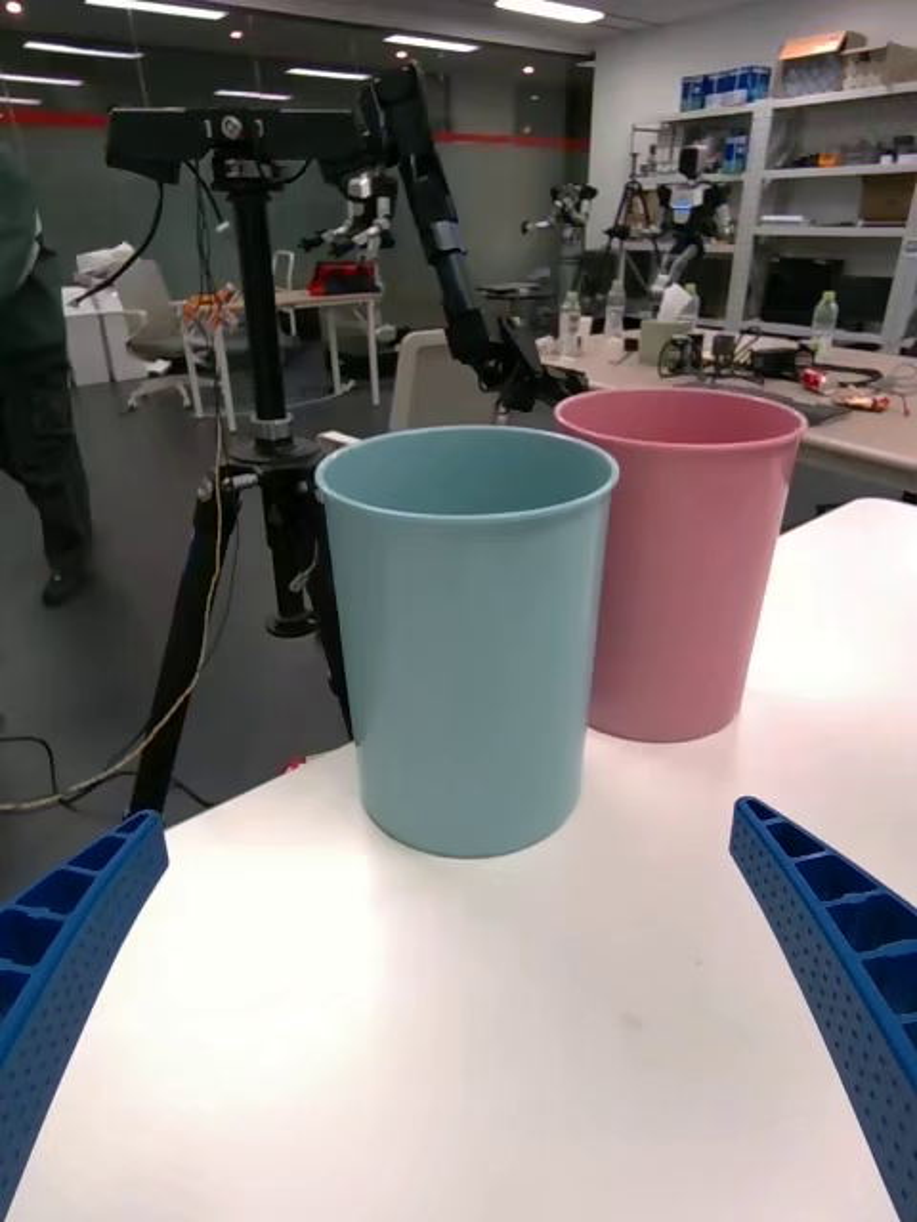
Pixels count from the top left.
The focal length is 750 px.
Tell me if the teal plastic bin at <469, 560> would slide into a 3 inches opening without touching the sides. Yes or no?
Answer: no
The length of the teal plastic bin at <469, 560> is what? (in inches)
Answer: approx. 10.6 inches
